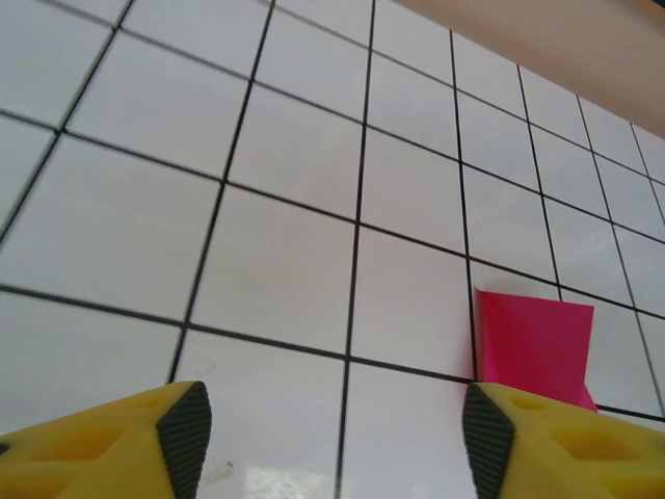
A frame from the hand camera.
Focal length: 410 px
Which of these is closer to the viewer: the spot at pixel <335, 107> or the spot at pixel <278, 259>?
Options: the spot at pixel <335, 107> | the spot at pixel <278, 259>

the spot at pixel <278, 259>

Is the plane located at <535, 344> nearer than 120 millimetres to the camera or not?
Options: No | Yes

No

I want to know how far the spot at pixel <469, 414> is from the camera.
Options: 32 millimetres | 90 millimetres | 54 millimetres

90 millimetres

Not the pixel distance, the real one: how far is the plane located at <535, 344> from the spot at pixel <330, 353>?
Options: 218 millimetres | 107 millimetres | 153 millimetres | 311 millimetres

153 millimetres

